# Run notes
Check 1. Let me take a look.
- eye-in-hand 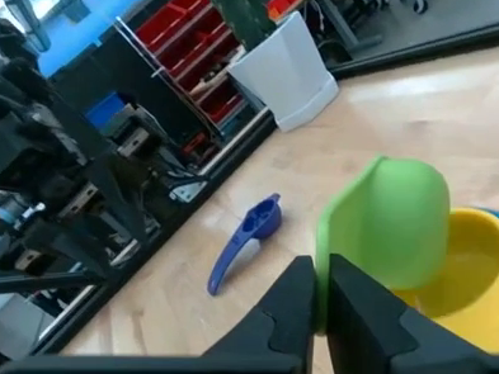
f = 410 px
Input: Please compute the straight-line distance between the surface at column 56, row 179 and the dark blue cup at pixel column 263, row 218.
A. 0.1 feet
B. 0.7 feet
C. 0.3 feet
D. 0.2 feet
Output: B.
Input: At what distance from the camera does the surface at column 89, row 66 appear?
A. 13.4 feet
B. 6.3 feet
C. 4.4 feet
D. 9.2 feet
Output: A.
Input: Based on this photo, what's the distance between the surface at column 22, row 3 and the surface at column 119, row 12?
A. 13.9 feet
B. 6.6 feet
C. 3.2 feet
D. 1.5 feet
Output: C.
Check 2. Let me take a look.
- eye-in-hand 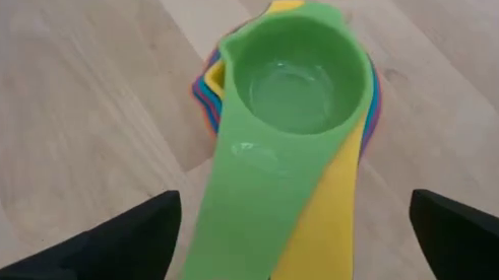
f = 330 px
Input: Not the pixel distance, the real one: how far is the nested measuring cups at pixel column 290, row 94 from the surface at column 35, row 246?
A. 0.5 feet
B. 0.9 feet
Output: A.
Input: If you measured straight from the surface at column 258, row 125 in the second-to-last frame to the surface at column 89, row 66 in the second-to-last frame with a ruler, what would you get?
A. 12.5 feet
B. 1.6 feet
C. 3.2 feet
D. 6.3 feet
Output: A.
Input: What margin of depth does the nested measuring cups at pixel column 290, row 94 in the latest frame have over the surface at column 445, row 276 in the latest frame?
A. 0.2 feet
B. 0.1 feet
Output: A.
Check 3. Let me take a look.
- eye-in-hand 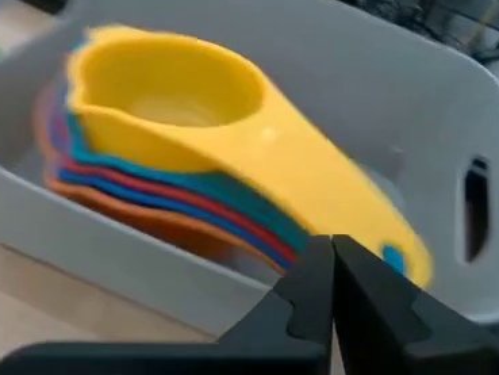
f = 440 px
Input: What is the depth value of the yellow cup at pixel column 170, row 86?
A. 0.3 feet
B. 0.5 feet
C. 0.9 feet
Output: B.
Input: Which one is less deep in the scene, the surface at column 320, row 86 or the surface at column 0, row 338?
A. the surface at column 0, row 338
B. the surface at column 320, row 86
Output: A.
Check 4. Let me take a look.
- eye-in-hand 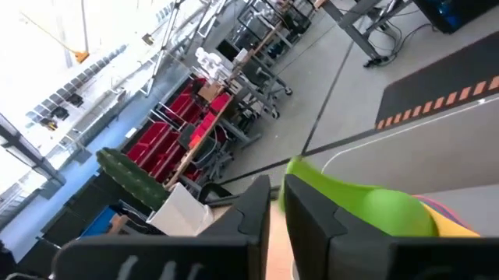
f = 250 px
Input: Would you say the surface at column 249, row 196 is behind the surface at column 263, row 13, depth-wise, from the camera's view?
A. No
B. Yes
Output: A.
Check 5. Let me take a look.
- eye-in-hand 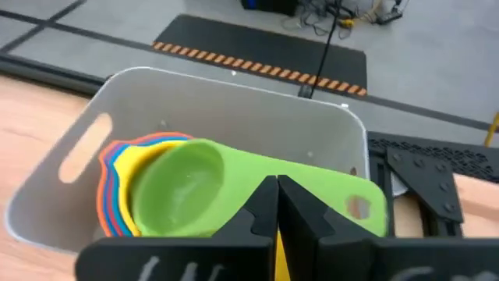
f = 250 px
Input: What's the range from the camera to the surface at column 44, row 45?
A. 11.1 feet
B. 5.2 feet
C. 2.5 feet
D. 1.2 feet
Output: B.
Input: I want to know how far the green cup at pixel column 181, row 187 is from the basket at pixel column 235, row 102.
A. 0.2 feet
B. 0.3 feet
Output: B.
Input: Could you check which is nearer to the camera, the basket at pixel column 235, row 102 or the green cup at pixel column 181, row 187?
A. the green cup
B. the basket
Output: A.
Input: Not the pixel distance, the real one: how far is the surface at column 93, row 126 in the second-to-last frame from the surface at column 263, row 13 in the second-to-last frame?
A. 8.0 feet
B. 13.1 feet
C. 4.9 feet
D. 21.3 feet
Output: B.
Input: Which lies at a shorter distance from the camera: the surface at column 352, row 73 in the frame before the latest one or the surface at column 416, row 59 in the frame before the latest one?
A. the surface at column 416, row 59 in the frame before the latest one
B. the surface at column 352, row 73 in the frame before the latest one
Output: A.
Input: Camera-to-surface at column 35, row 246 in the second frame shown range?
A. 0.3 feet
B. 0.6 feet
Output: B.
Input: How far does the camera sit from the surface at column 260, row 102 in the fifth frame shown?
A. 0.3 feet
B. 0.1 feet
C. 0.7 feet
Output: C.
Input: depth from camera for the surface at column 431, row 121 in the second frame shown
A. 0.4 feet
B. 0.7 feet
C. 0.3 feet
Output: B.
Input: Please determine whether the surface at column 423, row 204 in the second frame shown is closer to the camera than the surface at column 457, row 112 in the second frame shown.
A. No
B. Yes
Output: B.
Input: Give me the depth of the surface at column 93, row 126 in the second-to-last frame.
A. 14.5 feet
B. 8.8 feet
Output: A.
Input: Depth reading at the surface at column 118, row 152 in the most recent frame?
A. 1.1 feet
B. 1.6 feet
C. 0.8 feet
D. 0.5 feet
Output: D.
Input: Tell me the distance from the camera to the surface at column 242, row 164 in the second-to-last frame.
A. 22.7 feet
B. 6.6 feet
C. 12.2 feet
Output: C.
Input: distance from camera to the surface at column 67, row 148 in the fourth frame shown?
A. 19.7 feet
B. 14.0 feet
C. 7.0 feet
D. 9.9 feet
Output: B.
